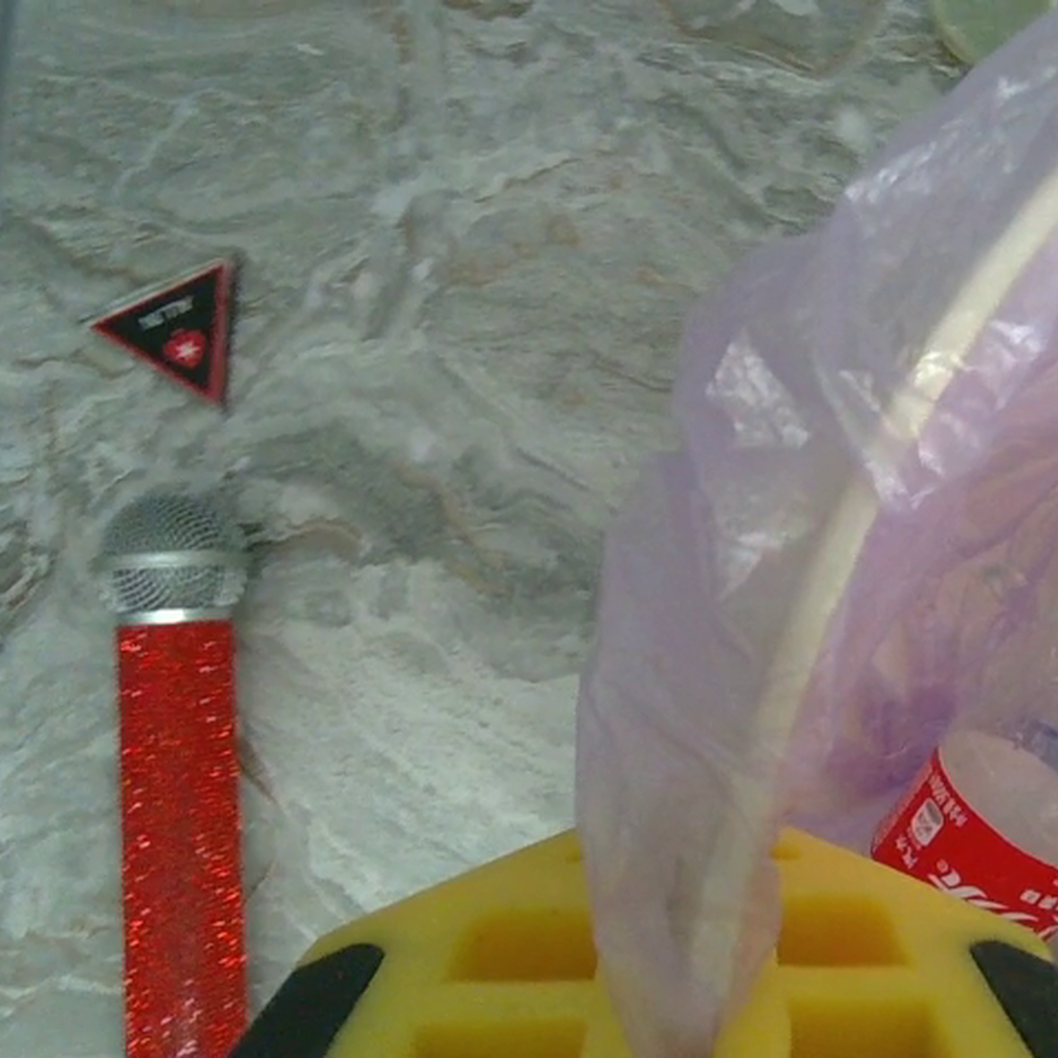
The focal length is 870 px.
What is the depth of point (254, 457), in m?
0.351
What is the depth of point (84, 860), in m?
0.328
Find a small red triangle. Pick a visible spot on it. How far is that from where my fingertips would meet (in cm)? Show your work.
Where the fingertips would meet: at (673, 855), depth ≈ 9.3 cm
Small red triangle: at (177, 325), depth ≈ 34.8 cm
Ahead = object depth − fingertip depth = 34.8 − 9.3 = 25.5 cm
Right of the fingertips ≈ -19.7 cm
Down from the fingertips ≈ -11.8 cm
Straight-line distance = √(ahead² + right² + down²) = √(25.5² + (-19.7)² + (-11.8)²) = 34.3 cm
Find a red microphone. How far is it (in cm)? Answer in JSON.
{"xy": [173, 552], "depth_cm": 29.8}
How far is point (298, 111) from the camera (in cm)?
37.1
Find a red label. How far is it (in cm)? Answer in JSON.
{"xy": [931, 838], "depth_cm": 17.9}
